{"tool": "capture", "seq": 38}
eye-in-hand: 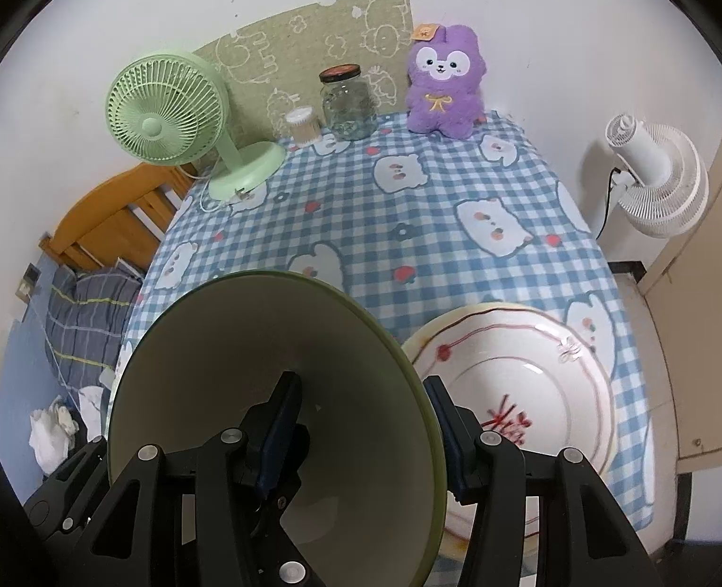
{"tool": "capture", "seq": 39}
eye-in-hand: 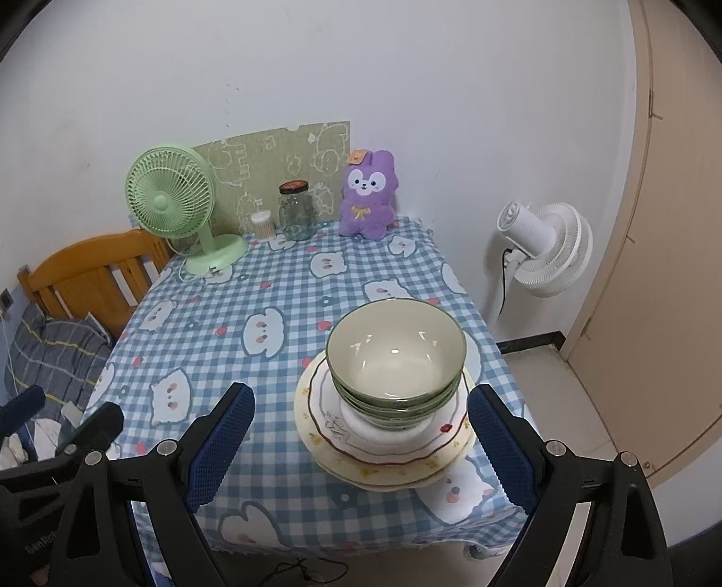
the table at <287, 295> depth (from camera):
54cm
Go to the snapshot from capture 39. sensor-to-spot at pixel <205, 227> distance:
63cm
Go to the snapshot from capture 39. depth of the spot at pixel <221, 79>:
51cm
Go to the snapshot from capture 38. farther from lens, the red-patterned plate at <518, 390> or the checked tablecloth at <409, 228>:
the checked tablecloth
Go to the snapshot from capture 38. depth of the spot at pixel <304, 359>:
11cm
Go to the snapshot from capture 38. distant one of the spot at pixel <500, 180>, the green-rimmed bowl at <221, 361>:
the spot at pixel <500, 180>
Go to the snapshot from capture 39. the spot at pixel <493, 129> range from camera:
66cm
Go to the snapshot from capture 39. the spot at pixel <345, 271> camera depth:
59cm
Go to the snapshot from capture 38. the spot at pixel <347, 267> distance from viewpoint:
33cm
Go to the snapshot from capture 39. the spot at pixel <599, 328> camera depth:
96cm
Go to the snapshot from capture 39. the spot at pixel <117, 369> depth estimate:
39cm
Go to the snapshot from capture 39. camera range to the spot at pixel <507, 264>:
75cm
